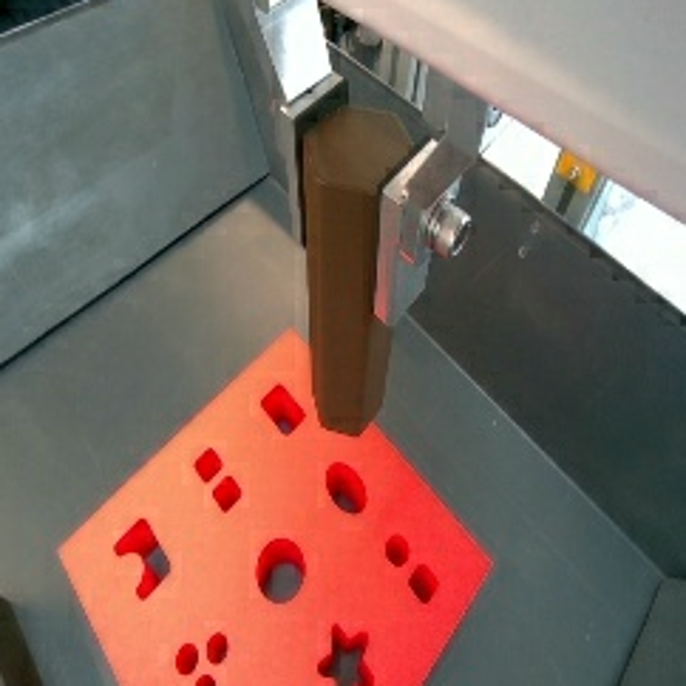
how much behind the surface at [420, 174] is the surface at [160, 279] 14.8 inches
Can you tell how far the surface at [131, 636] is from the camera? 11.5 inches
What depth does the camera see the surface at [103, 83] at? 18.0 inches
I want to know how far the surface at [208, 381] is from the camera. 17.4 inches
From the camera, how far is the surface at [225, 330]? 18.5 inches
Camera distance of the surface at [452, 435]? 17.0 inches
